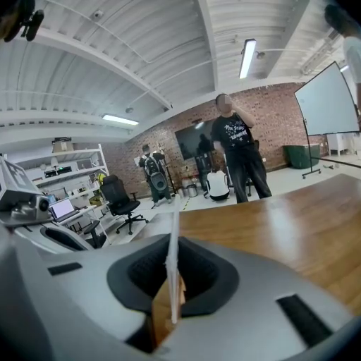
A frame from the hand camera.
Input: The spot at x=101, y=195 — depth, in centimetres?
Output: 206
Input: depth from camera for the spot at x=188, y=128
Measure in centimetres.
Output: 224
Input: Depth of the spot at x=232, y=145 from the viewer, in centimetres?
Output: 103
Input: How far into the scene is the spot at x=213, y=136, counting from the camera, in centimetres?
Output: 112
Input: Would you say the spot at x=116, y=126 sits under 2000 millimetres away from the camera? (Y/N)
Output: N
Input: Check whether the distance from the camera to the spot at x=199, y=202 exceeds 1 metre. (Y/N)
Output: Y
